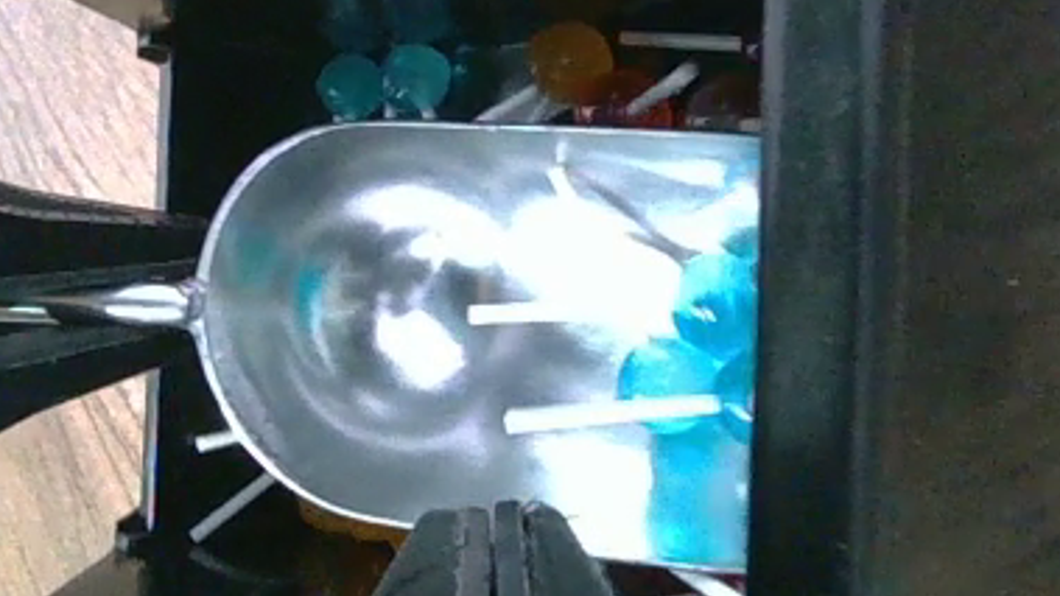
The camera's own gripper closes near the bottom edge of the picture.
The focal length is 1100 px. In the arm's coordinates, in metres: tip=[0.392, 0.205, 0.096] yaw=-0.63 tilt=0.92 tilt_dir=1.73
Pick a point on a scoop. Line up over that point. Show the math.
Scoop: pixel (479, 317)
Going straight down, the gripper lands at: (886, 486)
Error right in the picture ≈ -0.046 m
Error up in the picture ≈ 0.024 m
Picture right, in the arm's axes = (cos(yaw), sin(yaw)) = (cos(-0.63), sin(-0.63)) = (0.808, -0.589)
Picture up, in the arm's axes = (-sin(yaw), cos(yaw)) = (0.589, 0.808)
Move = error right × picture right + error up × picture up = -0.046 × (0.808, -0.589) + 0.024 × (0.589, 0.808) = (-0.023, 0.046) m
Target = tip + move = (0.392, 0.205) + (-0.023, 0.046) = (0.369, 0.251) m
Distance to move = √((-0.023)² + 0.046²) = 0.051 m
Lined up before moving (within 0.02 m)? 0.051 ≥ 0.02, so no
